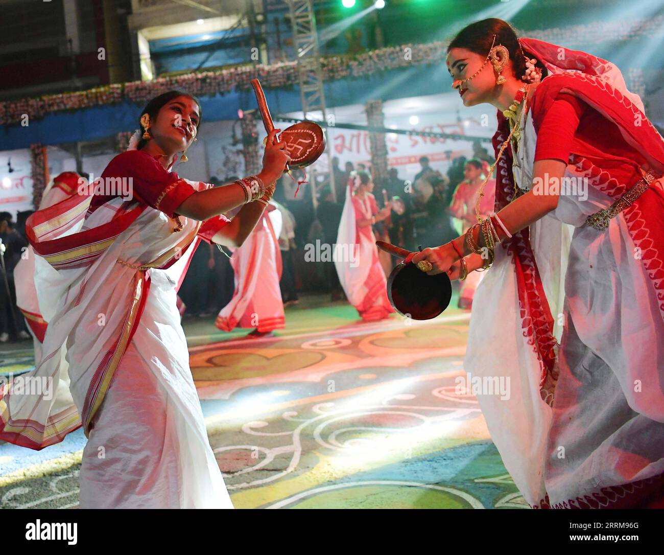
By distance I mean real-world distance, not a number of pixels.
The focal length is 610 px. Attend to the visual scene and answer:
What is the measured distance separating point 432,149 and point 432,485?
8.84 meters

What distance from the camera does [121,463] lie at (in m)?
1.74

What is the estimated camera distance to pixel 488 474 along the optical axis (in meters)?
2.42

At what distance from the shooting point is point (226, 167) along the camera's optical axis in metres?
10.5

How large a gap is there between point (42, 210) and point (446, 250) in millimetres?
1672

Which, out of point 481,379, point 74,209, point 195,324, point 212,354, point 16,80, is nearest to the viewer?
point 481,379

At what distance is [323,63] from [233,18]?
1.47 metres

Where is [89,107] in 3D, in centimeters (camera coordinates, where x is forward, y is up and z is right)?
(966, 269, -383)

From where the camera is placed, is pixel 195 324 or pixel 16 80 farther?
pixel 195 324

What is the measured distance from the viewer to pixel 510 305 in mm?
2000

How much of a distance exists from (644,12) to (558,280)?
786 centimetres

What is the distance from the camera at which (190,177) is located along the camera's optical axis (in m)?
10.4

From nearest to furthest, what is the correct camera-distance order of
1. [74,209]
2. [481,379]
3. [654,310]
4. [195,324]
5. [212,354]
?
[654,310] < [481,379] < [74,209] < [212,354] < [195,324]

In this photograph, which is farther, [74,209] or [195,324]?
[195,324]

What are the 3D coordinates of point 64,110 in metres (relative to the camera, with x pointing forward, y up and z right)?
(9.76, 2.66, -4.27)

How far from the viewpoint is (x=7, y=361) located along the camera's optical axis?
6418mm

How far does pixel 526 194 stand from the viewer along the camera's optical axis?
1.66 m

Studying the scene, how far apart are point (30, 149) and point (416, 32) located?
6.51 m

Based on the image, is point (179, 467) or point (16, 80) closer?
point (179, 467)

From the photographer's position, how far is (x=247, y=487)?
245 cm

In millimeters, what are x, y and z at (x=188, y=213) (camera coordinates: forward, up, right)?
(1749, 182, -410)

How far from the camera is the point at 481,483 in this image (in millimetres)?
2338

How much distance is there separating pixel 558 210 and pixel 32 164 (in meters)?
10.3
